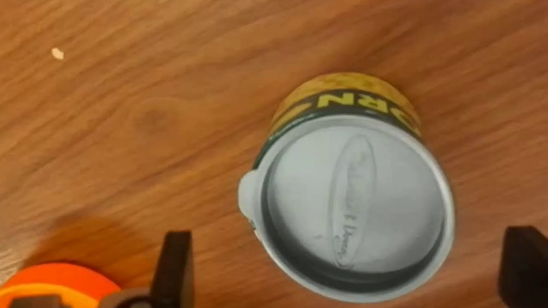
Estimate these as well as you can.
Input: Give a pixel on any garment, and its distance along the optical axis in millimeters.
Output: This photo doesn't show any garment.
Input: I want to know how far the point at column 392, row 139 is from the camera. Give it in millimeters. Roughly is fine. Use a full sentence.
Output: From the lens, the point at column 392, row 139 is about 169 millimetres away.
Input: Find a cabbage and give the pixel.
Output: I'd need a view that shows the cabbage, and this one doesn't.
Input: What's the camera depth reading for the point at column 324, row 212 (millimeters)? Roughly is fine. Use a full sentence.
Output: The distance between the lens and the point at column 324, row 212 is 186 millimetres.
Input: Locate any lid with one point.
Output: column 357, row 196
